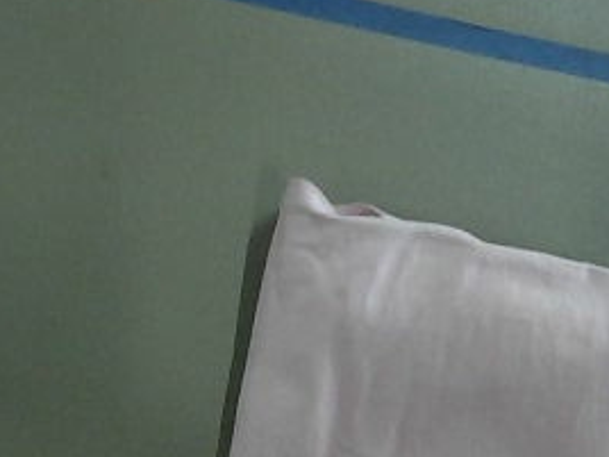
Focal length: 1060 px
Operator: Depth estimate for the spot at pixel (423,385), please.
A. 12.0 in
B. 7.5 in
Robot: A.
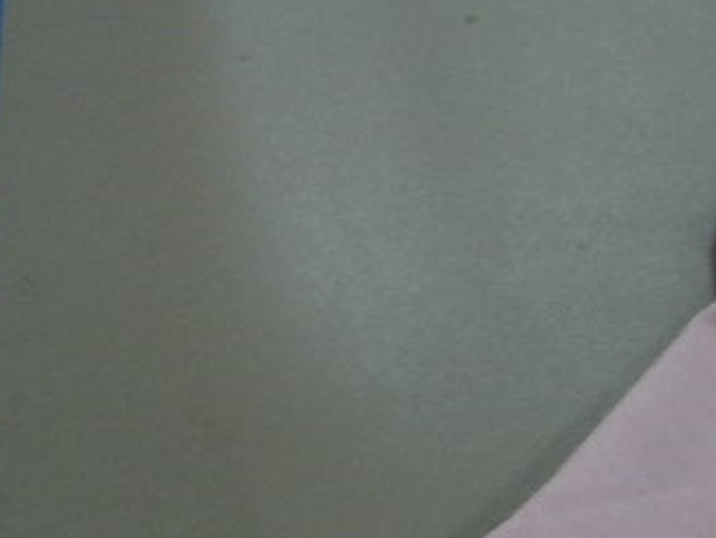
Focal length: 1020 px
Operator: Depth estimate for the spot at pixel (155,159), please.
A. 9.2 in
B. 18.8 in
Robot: A.
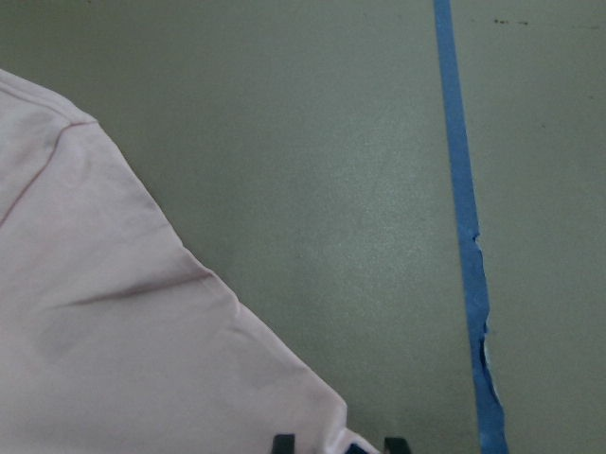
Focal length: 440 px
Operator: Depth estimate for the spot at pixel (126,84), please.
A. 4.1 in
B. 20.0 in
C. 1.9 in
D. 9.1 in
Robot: D.
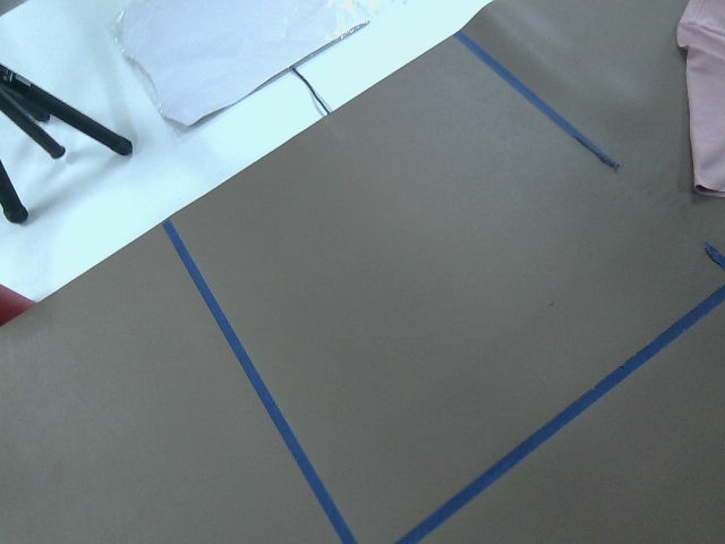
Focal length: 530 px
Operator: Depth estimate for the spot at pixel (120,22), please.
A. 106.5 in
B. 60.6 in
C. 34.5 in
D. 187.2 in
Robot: C.
